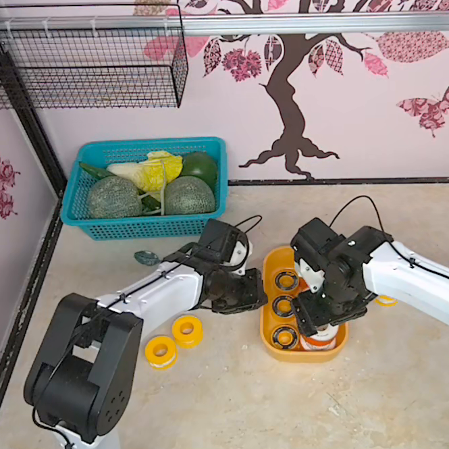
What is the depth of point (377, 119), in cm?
116.5
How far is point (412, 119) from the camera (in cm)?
115.9
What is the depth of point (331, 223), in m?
0.827
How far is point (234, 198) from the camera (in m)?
1.214
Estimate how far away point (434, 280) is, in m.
0.574
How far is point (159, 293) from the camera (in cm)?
60.2
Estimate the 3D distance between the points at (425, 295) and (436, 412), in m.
0.408
